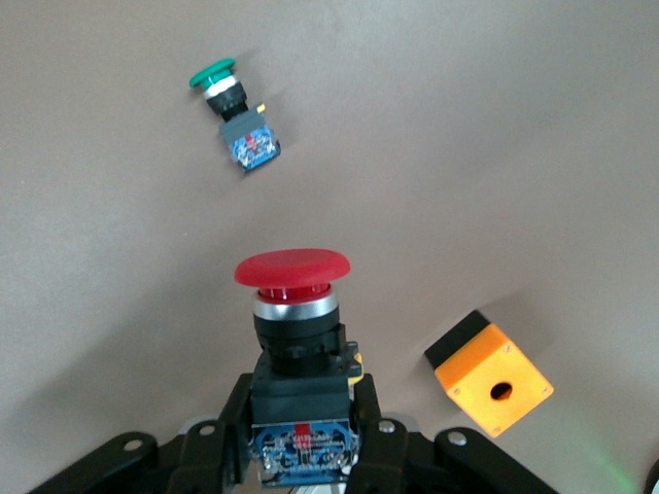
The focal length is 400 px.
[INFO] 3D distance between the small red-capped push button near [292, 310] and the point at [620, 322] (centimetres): 43.9
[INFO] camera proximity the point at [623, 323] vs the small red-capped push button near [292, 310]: small red-capped push button near [292, 310]
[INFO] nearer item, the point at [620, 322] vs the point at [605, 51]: point at [605, 51]
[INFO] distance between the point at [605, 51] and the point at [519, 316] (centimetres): 25.0
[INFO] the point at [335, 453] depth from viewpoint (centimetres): 13.1
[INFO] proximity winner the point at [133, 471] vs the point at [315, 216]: point at [133, 471]
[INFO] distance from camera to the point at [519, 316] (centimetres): 40.5
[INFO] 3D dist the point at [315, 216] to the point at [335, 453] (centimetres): 23.9
